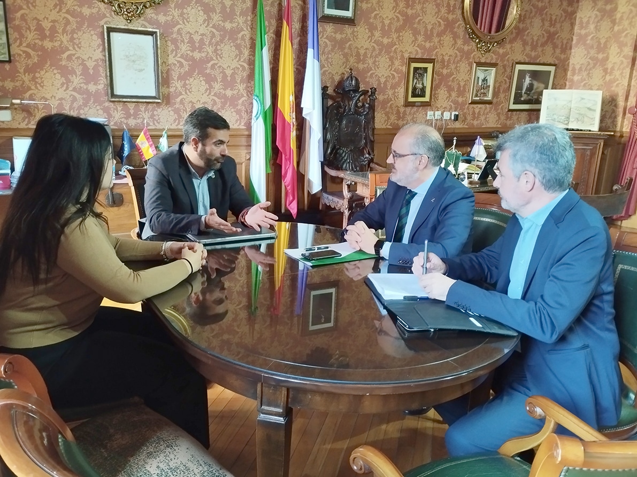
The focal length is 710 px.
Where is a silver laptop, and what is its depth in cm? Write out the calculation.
Pixel: (233, 237)
Opposite edges: (187, 237), (276, 234)
Span in pixels = √((276 - 187)² + (237 - 234)²) = 89 px
True span ≈ 33.5 cm
Depth = focal length · true span / span in pixels = 710 · 33.5 / 89 = 267.2 cm
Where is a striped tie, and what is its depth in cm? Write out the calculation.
Pixel: (403, 216)
Opposite edges: (396, 241), (411, 190)
Span in pixels = √((411 - 396)² + (241 - 190)²) = 53 px
True span ≈ 20.7 cm
Depth = focal length · true span / span in pixels = 710 · 20.7 / 53 = 277.3 cm
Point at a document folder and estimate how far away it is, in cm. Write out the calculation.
Pixel: (436, 317)
Opposite edges: (367, 286), (516, 333)
Span in pixels = √((516 - 367)² + (333 - 286)²) = 156 px
True span ≈ 44.2 cm
Depth = focal length · true span / span in pixels = 710 · 44.2 / 156 = 201.2 cm
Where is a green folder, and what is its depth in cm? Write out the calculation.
Pixel: (340, 259)
Opposite edges: (300, 260), (375, 255)
Span in pixels = √((375 - 300)² + (260 - 255)²) = 75 px
True span ≈ 26.5 cm
Depth = focal length · true span / span in pixels = 710 · 26.5 / 75 = 250.9 cm
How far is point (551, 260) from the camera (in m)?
2.02
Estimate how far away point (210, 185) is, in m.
3.12
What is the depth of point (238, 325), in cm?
196.5
